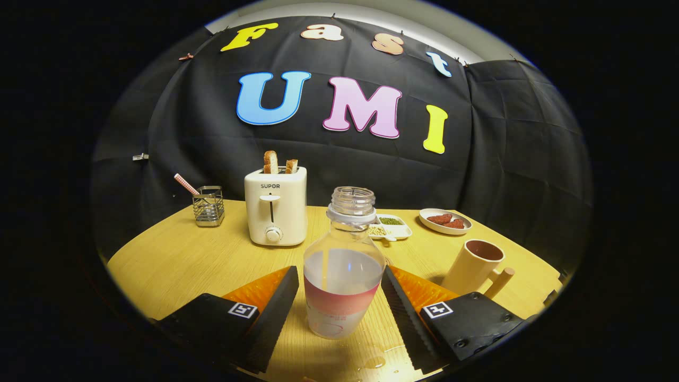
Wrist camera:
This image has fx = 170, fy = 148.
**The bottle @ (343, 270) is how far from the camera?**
10.4 centimeters

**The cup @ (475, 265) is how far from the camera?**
17.1 centimeters

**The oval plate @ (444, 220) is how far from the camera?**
52.6 centimeters

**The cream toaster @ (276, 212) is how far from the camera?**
30.0 centimeters

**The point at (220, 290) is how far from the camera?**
17.3 centimeters

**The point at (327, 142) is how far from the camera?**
64.3 centimeters

